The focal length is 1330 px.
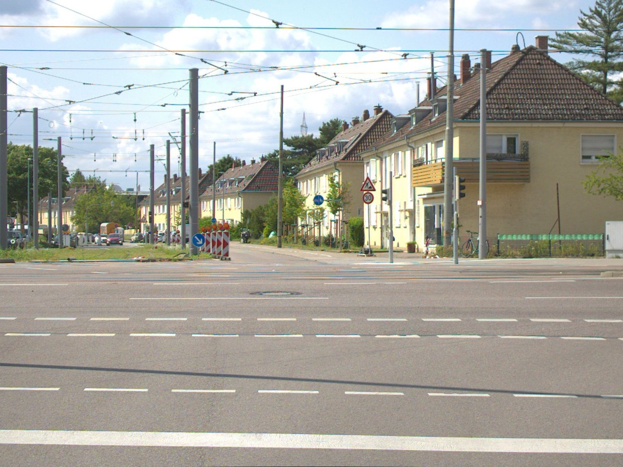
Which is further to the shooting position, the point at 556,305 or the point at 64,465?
the point at 556,305

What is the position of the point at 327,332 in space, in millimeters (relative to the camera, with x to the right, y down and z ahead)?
(184, 1154, 15727)

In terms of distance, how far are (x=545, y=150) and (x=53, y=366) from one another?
174 feet

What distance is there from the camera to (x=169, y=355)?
1337cm

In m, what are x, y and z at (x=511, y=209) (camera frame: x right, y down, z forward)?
(9.47, -1.13, 63.18)

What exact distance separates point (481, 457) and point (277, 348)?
5.84m

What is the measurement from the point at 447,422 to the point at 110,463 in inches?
113

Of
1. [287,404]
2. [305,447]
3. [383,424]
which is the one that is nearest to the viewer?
[305,447]

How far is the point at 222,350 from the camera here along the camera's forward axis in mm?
13796

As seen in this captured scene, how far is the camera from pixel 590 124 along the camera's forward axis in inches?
2495

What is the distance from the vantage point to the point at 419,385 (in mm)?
11639

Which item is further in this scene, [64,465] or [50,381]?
[50,381]

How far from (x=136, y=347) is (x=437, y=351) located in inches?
125

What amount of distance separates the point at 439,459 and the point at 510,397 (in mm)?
2701

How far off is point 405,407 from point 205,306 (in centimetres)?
866

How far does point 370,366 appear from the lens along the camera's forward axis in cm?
1291

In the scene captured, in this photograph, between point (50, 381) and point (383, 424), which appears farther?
point (50, 381)

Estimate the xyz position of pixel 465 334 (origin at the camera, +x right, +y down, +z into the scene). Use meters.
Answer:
(1.81, 1.18, 15.69)

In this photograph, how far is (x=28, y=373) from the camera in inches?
472

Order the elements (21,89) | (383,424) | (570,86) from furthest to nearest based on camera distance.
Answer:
(570,86) > (21,89) > (383,424)

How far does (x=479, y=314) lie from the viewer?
18.1 m

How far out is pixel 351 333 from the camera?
51.1 ft

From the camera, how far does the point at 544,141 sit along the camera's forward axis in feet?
208
